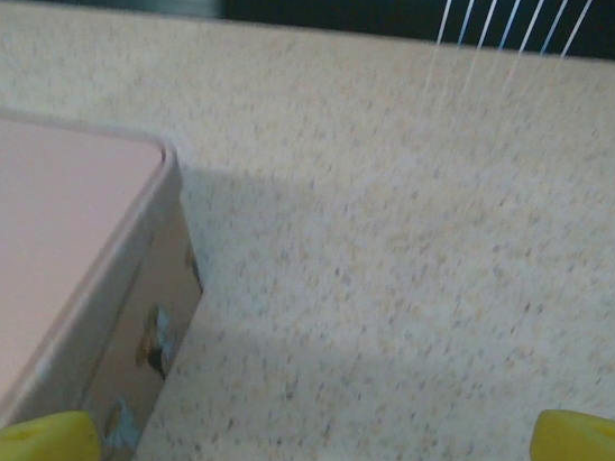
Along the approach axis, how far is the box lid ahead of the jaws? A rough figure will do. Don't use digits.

Seven centimetres.

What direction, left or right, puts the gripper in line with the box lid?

Left.

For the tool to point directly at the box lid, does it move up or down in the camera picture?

Up.

